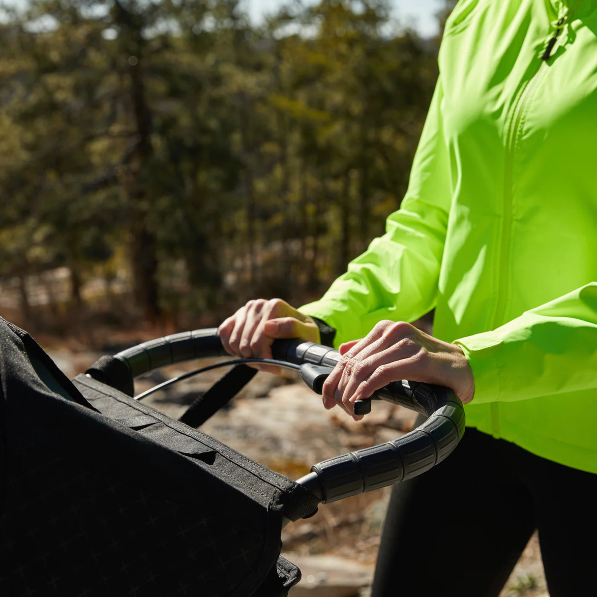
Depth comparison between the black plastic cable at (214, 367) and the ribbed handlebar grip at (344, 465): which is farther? The black plastic cable
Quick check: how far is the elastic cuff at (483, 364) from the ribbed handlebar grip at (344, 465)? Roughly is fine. 22 cm
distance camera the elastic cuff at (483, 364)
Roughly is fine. 111 cm
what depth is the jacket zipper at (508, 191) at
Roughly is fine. 127 cm
